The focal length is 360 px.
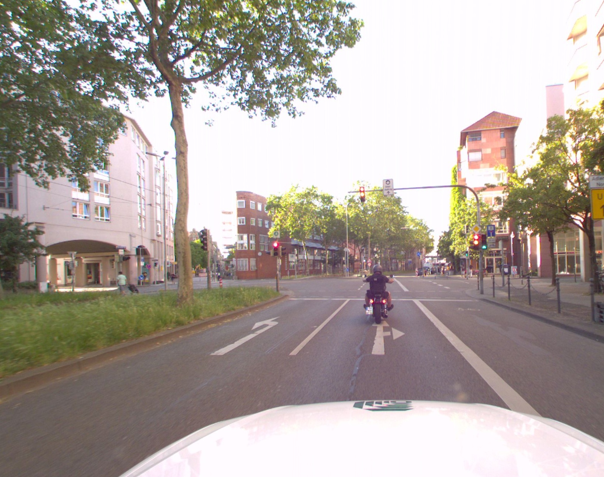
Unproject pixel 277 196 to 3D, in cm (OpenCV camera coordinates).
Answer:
(-344, -703, 6431)

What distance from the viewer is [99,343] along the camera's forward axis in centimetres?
730

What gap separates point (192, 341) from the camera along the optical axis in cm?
822

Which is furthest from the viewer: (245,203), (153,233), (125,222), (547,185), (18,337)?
(245,203)

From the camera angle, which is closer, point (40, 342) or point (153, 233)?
point (40, 342)

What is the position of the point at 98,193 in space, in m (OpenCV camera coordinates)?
(-21.87, -4.67, 46.37)

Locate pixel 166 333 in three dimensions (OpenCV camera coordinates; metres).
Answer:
(-2.89, 2.13, 8.68)

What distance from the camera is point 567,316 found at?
801 centimetres

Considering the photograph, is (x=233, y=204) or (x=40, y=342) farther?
(x=233, y=204)

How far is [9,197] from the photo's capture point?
1627 inches

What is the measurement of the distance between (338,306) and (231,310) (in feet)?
12.5

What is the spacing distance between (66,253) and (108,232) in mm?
9316

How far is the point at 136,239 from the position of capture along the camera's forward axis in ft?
170

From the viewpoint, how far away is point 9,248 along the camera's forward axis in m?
33.3

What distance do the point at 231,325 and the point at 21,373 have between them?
4950 millimetres

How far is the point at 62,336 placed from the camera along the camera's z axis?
7452 mm

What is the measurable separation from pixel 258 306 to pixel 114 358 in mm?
7137

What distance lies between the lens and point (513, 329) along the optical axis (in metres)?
7.36

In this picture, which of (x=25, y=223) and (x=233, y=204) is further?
(x=233, y=204)

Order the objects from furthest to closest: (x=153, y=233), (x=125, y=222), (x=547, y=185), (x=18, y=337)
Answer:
1. (x=153, y=233)
2. (x=125, y=222)
3. (x=547, y=185)
4. (x=18, y=337)

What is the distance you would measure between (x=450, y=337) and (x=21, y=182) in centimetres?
4313

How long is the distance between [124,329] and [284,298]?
33.0 feet

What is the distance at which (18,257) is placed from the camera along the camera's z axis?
109 feet
